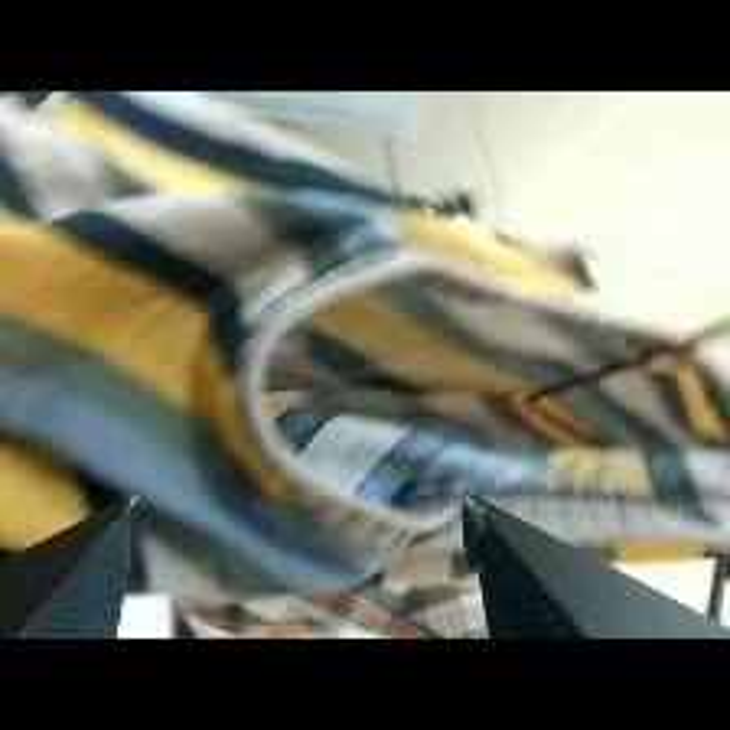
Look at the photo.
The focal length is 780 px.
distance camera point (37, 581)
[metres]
0.116 metres

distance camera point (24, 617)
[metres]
0.112 metres

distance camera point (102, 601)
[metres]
0.138 metres

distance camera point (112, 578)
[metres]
0.143 metres

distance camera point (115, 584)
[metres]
0.144 metres

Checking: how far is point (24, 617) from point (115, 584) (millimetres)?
33 millimetres

